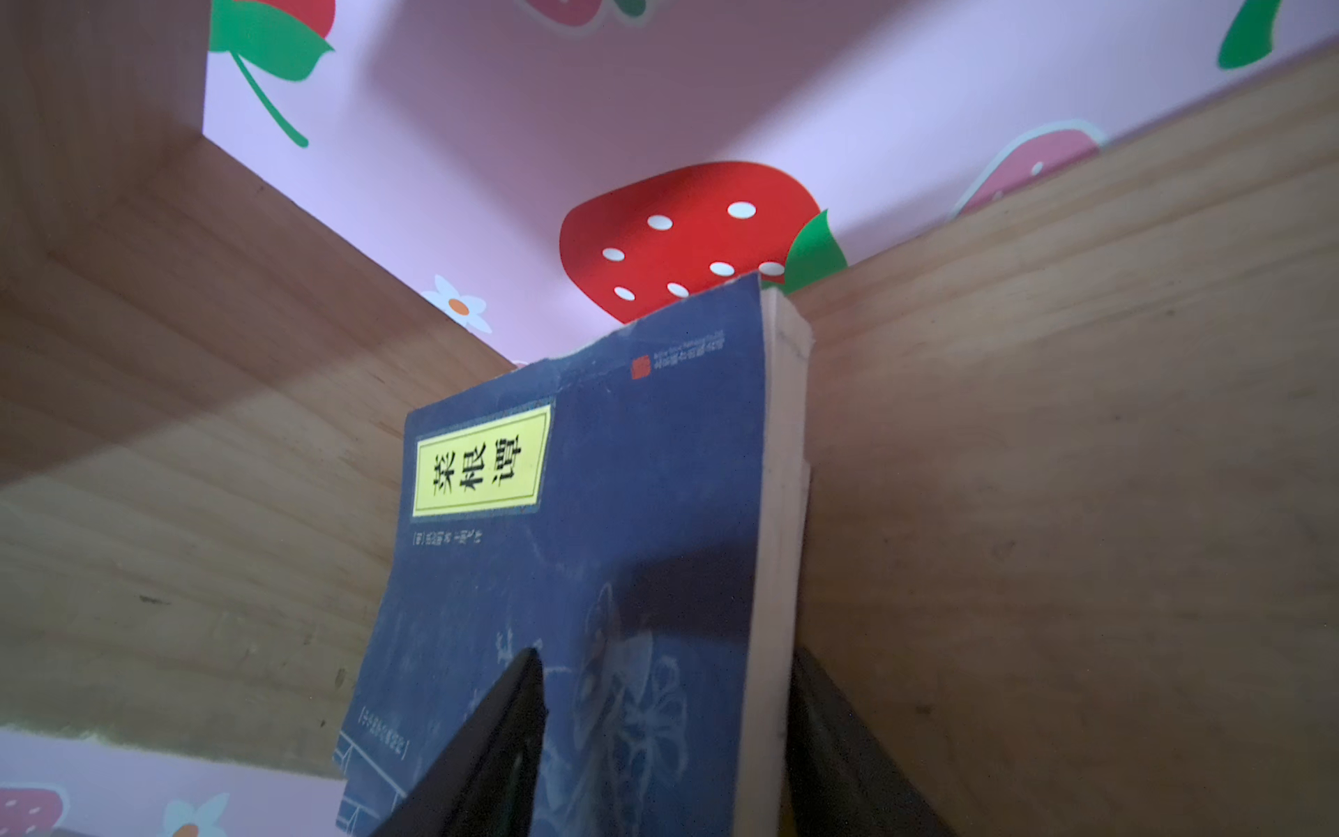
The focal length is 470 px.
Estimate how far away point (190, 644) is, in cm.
17.7
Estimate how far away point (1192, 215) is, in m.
0.105
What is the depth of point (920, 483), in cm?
11.8
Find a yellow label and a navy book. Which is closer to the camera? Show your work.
Yellow label: at (481, 466), depth ≈ 16.2 cm
Navy book: at (602, 503), depth ≈ 12.1 cm
Compare the depths: 12.1 < 16.2
Answer: navy book
